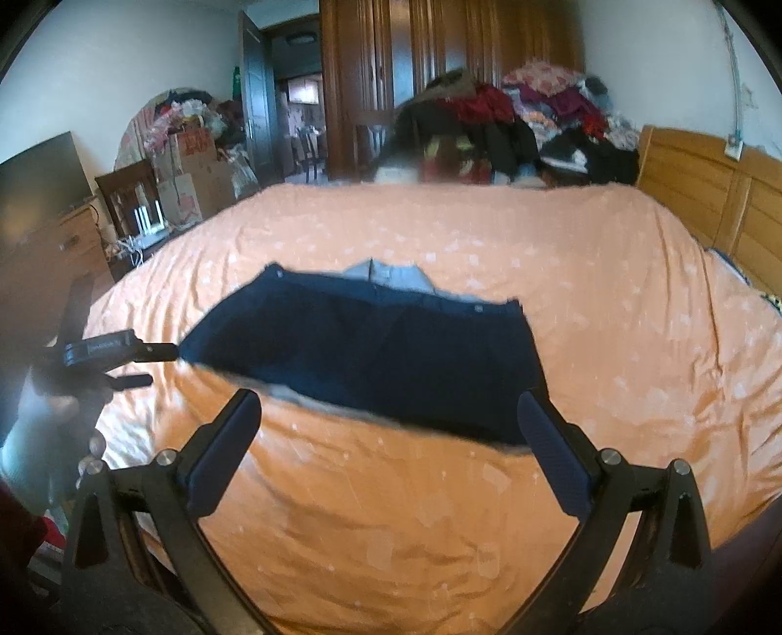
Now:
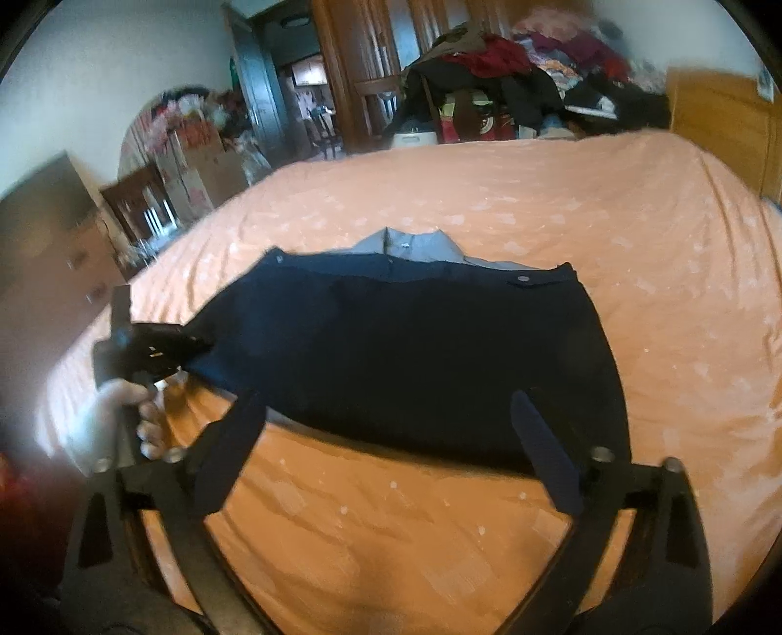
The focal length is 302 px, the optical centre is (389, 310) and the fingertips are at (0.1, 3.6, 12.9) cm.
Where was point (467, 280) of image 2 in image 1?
[435, 307]
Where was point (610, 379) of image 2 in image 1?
[540, 384]
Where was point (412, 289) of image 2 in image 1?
[392, 311]
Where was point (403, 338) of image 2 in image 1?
[386, 346]
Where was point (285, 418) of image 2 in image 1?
[294, 394]
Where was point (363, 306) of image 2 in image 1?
[355, 320]
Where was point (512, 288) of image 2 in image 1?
[469, 316]
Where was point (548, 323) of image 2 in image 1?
[494, 342]
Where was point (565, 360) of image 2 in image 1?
[504, 368]
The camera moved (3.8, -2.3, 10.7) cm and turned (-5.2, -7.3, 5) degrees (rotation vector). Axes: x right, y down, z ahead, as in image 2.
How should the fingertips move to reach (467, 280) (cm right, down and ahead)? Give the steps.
Match in image 1: (435, 307)
Lens distortion: small
Corrected for the turn = (435, 307) rotated by (5.2, 7.3, -5) degrees = (474, 273)
Shift in x = 474 - 467 = 7 px, too small to triangulate
Estimated depth: about 36.2 cm
Right of the camera: about 9.5 cm
Down from the camera: about -3.8 cm
Offset = (right, down, depth) - fingertips = (9.5, -3.8, 36.2) - (0.1, 3.6, 12.9) = (9.4, -7.4, 23.3) cm
Is that point where the fingertips would close? no
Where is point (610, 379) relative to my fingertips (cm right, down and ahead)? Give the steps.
Match in image 1: (540, 384)
Lens distortion: too large to triangulate
Estimated depth: about 21.5 cm
Right of the camera: about 20.1 cm
Down from the camera: about 6.3 cm
Offset = (right, down, depth) - fingertips = (20.1, 6.3, 21.5) - (0.1, 3.6, 12.9) = (20.0, 2.7, 8.6) cm
Is that point where the fingertips would close? no
